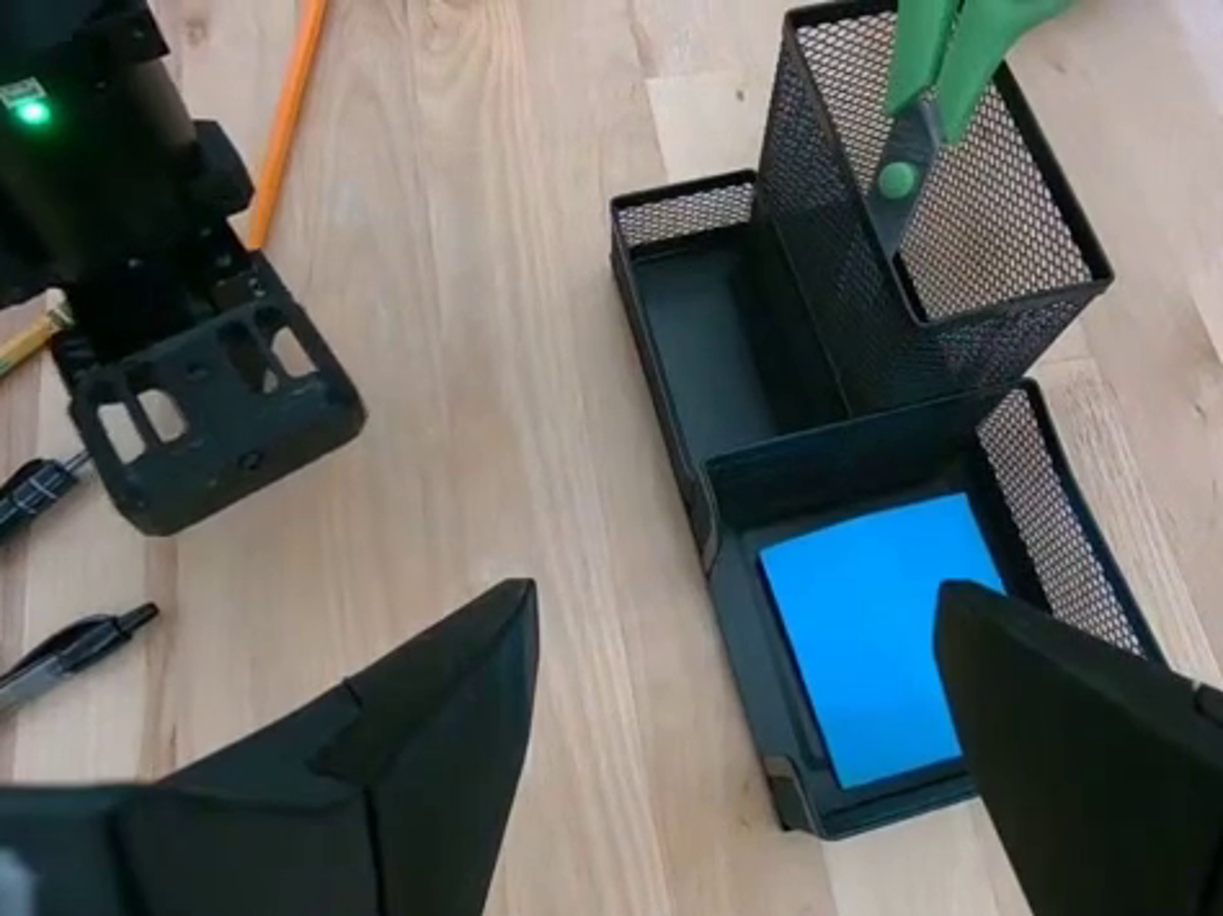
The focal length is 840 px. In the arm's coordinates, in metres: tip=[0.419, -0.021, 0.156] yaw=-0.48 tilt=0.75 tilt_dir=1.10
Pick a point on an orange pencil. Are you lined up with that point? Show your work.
Orange pencil: pixel (292, 107)
Where the gripper would land if lowered straight down: (687, 723)
Error right in the picture ≈ -0.155 m
Error up in the picture ≈ 0.231 m
Picture right, in the arm's axes = (cos(yaw), sin(yaw)) = (cos(-0.48), sin(-0.48)) = (0.887, -0.462)
Picture up, in the arm's axes = (-sin(yaw), cos(yaw)) = (0.462, 0.887)
Move = error right × picture right + error up × picture up = -0.155 × (0.887, -0.462) + 0.231 × (0.462, 0.887) = (-0.031, 0.277) m
Target = tip + move = (0.419, -0.021) + (-0.031, 0.277) = (0.388, 0.256) m
Length of the move = √((-0.031)² + 0.277²) = 0.279 m
Lined up (within 0.02 m)? 0.279 ≥ 0.02, so no
